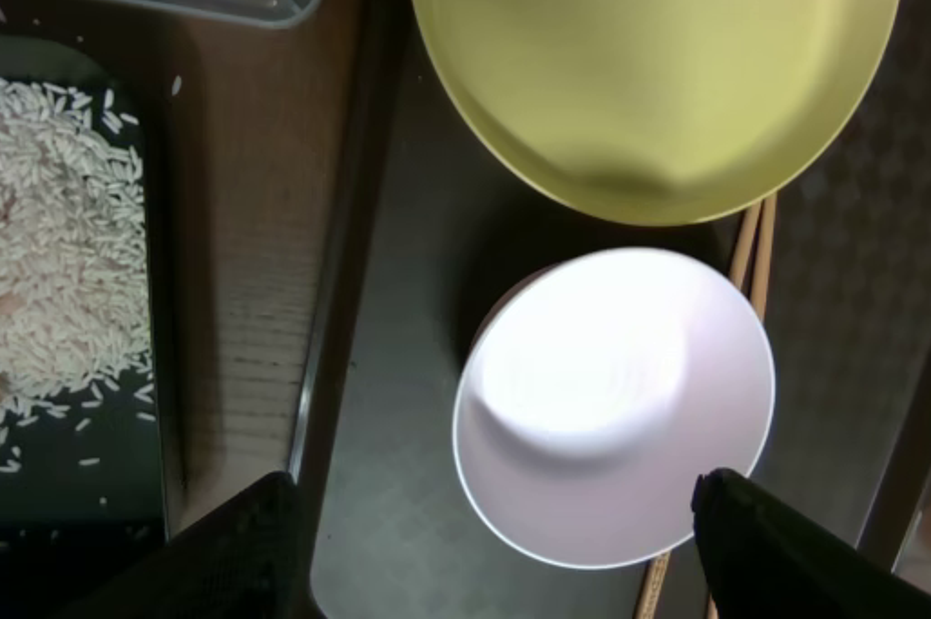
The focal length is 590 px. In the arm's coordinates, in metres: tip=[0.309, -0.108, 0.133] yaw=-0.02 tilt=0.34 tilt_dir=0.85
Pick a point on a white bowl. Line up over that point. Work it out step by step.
White bowl: at (613, 400)
Spot straight below the gripper: (411, 310)
Gap right in the image ≈ 0.085 m
Gap up in the image ≈ -0.042 m
Image right, in the arm's axes = (cos(yaw), sin(yaw)) = (cos(-0.02), sin(-0.02)) = (1.000, -0.020)
Image up, in the arm's axes = (-sin(yaw), cos(yaw)) = (0.020, 1.000)
Move = gap right · image right + gap up · image up = 0.085 · (1.000, -0.020) + (-0.042) · (0.020, 1.000) = (0.084, -0.044) m
Goal = tip + move = (0.309, -0.108) + (0.084, -0.044) = (0.393, -0.152) m
Length of the move = √(0.084² + (-0.044)²) = 0.095 m
Lined up before moving (within 0.02 m)? 0.095 ≥ 0.02, so no
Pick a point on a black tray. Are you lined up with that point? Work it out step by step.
Black tray: at (75, 538)
Spot straight below the gripper: (411, 310)
Gap right in the image ≈ -0.130 m
Gap up in the image ≈ -0.085 m
Image right, in the arm's axes = (cos(yaw), sin(yaw)) = (cos(-0.02), sin(-0.02)) = (1.000, -0.020)
Image up, in the arm's axes = (-sin(yaw), cos(yaw)) = (0.020, 1.000)
Move = gap right · image right + gap up · image up = -0.130 · (1.000, -0.020) + (-0.085) · (0.020, 1.000) = (-0.132, -0.082) m
Goal = tip + move = (0.309, -0.108) + (-0.132, -0.082) = (0.177, -0.190) m
Length of the move = √((-0.132)² + (-0.082)²) = 0.155 m
Lined up (within 0.02 m)? 0.155 ≥ 0.02, so no
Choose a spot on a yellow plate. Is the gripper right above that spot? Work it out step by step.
Yellow plate: at (658, 85)
Spot straight below the gripper: (411, 310)
Gap right in the image ≈ 0.096 m
Gap up in the image ≈ 0.088 m
Image right, in the arm's axes = (cos(yaw), sin(yaw)) = (cos(-0.02), sin(-0.02)) = (1.000, -0.020)
Image up, in the arm's axes = (-sin(yaw), cos(yaw)) = (0.020, 1.000)
Move = gap right · image right + gap up · image up = 0.096 · (1.000, -0.020) + 0.088 · (0.020, 1.000) = (0.098, 0.086) m
Goal = tip + move = (0.309, -0.108) + (0.098, 0.086) = (0.407, -0.022) m
Length of the move = √(0.098² + 0.086²) = 0.130 m
Lined up (within 0.02 m)? 0.130 ≥ 0.02, so no
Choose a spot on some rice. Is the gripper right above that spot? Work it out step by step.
Rice: at (29, 281)
Spot straight below the gripper: (411, 310)
Gap right in the image ≈ -0.128 m
Gap up in the image ≈ 0.016 m
Image right, in the arm's axes = (cos(yaw), sin(yaw)) = (cos(-0.02), sin(-0.02)) = (1.000, -0.020)
Image up, in the arm's axes = (-sin(yaw), cos(yaw)) = (0.020, 1.000)
Move = gap right · image right + gap up · image up = -0.128 · (1.000, -0.020) + 0.016 · (0.020, 1.000) = (-0.128, 0.019) m
Goal = tip + move = (0.309, -0.108) + (-0.128, 0.019) = (0.181, -0.089) m
Length of the move = √((-0.128)² + 0.019²) = 0.129 m
Lined up (within 0.02 m)? 0.129 ≥ 0.02, so no
